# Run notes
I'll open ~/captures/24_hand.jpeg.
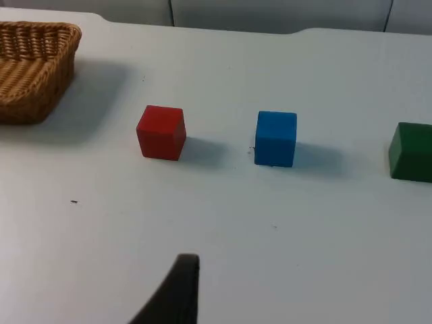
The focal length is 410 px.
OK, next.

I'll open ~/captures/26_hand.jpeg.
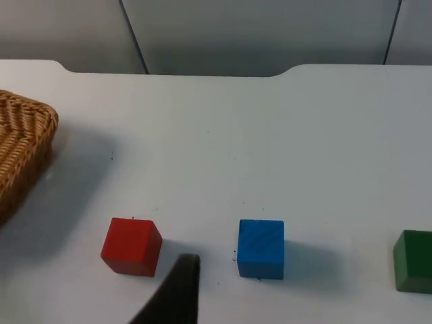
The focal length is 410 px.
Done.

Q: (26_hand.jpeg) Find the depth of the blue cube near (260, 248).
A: Seen from the camera, the blue cube near (260, 248) lies at a depth of 433 mm.
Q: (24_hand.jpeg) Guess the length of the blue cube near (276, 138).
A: Tip to tip, the blue cube near (276, 138) measures about 69 mm.
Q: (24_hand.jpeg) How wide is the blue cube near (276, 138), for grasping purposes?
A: The blue cube near (276, 138) is roughly 48 mm across.
